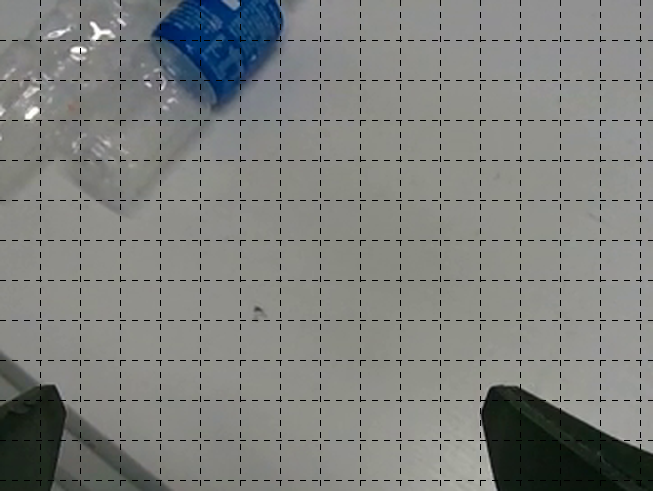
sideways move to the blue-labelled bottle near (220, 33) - 3.1 cm to the left
